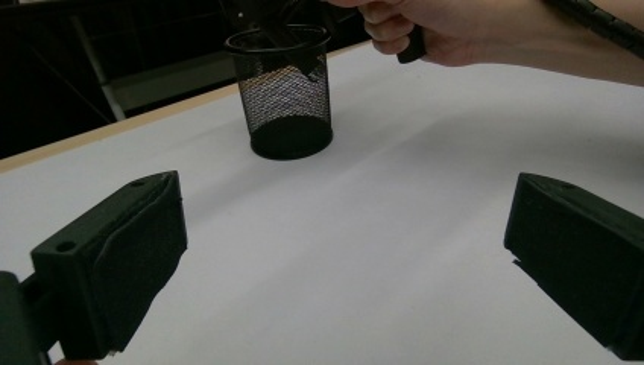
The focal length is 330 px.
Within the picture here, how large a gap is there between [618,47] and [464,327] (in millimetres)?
224

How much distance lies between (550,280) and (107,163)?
0.367 m

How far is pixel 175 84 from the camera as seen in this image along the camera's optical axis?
63.89 inches

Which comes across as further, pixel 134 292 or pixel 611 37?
pixel 611 37

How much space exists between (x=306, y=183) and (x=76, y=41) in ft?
5.389

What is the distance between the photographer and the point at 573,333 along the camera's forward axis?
0.516 feet

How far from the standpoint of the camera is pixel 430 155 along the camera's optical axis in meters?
0.295

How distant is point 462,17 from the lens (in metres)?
0.251

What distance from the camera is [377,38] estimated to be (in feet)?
0.896

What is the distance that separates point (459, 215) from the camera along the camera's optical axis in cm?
22.9

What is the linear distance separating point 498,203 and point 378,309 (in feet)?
0.416

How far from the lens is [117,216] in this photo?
0.066 metres

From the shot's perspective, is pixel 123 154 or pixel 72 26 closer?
pixel 123 154

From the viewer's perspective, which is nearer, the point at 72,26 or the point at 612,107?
the point at 612,107

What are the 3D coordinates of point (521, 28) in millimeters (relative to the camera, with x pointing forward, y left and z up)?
(245, -150, 116)

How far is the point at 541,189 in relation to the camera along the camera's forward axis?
0.079m

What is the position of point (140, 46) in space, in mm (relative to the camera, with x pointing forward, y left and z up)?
(1675, 931, 698)

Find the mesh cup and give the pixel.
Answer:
[289,98]
